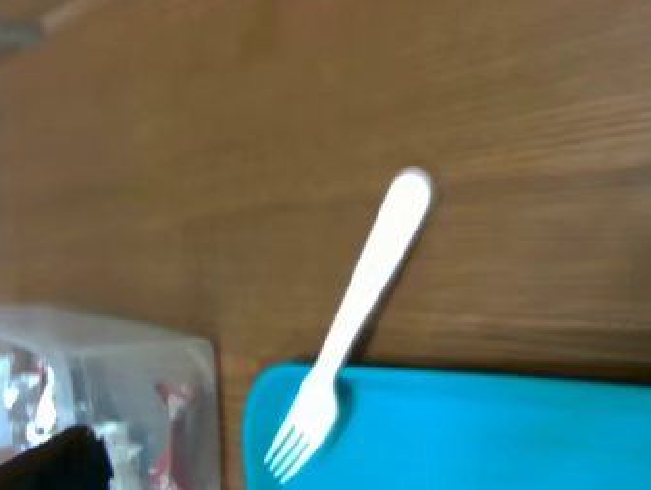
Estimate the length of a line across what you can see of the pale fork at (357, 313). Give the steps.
Actual span ~ 16.6 cm
Edge pixels: (281, 480), (423, 172)
Apparent span = sqrt((423 - 281)**2 + (480 - 172)**2) = 339 px
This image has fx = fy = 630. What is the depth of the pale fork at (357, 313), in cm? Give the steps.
Depth = focal length * actual span / apparent span = 630 * 16.6 / 339 = 30.8 cm
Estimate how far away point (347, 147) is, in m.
0.309
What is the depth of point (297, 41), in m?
0.330
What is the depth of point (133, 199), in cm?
44.4
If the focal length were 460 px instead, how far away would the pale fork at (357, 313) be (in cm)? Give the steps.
Depth = focal length * actual span / apparent span = 460 * 16.6 / 339 = 22.5 cm
